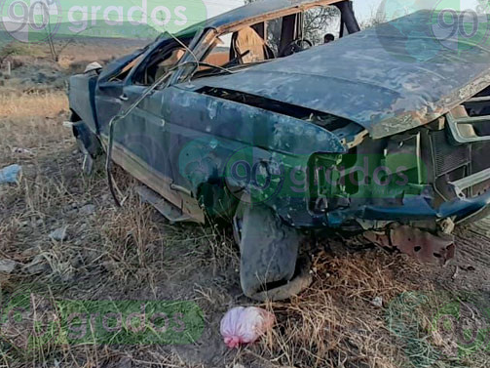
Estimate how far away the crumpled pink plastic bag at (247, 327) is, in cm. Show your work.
Opposite edges: (219, 323), (274, 323)
Real size ≈ 27.2 cm
Size in pixels = 274 − 219 = 55 px
Focal length ≈ 450 px
Distance from the camera = focal length × real size / size in pixels = 450 × 27.2 / 55 = 222.5 cm
